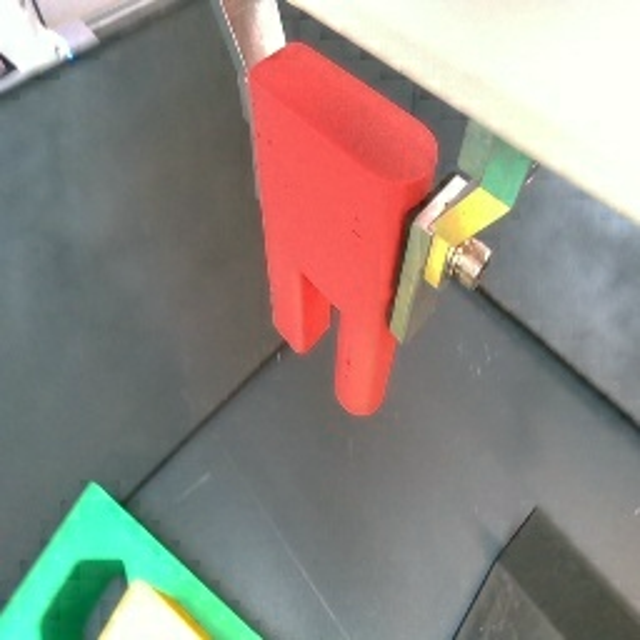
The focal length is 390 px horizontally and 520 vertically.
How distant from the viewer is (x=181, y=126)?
0.291m

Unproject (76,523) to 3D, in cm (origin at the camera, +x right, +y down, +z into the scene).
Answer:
(-14.7, 9.4, 24.0)

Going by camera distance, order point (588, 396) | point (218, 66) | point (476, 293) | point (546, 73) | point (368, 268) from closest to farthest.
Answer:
point (546, 73) < point (368, 268) < point (218, 66) < point (588, 396) < point (476, 293)

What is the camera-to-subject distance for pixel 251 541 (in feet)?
0.929

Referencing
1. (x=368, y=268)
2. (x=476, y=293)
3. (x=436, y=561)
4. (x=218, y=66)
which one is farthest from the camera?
(x=476, y=293)

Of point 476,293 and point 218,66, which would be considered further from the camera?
point 476,293

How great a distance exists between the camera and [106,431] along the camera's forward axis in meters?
0.279

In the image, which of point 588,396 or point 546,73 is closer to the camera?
point 546,73

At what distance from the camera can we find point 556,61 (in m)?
0.061

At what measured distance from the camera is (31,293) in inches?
9.90

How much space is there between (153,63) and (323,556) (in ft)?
0.958

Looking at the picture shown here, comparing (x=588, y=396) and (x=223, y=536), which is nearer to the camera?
(x=223, y=536)

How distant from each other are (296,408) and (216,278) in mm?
103

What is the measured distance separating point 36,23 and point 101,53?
0.201 metres

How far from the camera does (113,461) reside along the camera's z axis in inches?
11.13

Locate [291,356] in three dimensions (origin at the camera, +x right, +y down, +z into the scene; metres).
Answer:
(-0.019, 0.023, 0.350)

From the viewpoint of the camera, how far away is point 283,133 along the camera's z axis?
12.9 cm

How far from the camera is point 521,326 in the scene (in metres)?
0.359

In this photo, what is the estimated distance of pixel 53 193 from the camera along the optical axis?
25.4 cm

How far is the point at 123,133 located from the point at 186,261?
0.078 meters

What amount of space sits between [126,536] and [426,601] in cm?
19.9

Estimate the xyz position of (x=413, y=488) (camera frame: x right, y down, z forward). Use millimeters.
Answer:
(77, 96, 299)

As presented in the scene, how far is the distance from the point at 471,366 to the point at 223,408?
217 millimetres
